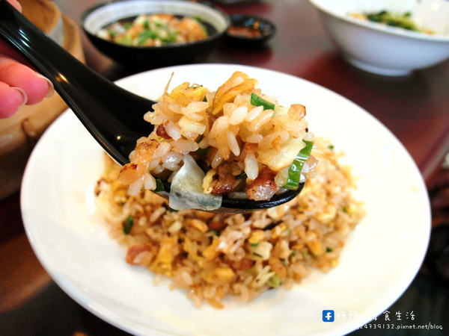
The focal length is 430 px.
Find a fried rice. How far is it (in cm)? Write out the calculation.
Position in the image: (235, 237)
Opposite edges: (114, 237), (358, 222)
Size in pixels = √((358 - 114)² + (237 - 222)²) = 244 px
Actual size ≈ 13.7 cm
Distance = focal length × actual size / size in pixels = 430 × 13.7 / 244 = 24.1 cm
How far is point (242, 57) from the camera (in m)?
0.400
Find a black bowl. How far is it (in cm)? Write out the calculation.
Position in the image: (249, 30)
Opposite edges: (226, 31), (275, 30)
Size in pixels = √((275 - 226)² + (31 - 30)²) = 49 px
Actual size ≈ 5.0 cm
Distance = focal length × actual size / size in pixels = 430 × 5.0 / 49 = 43.9 cm
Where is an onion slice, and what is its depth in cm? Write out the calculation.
Position in the image: (191, 189)
Opposite edges: (180, 168), (203, 210)
Size in pixels = √((203 - 180)² + (210 - 168)²) = 48 px
Actual size ≈ 2.0 cm
Distance = focal length × actual size / size in pixels = 430 × 2.0 / 48 = 17.9 cm
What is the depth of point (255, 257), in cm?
23.2
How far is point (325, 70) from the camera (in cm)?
39.7
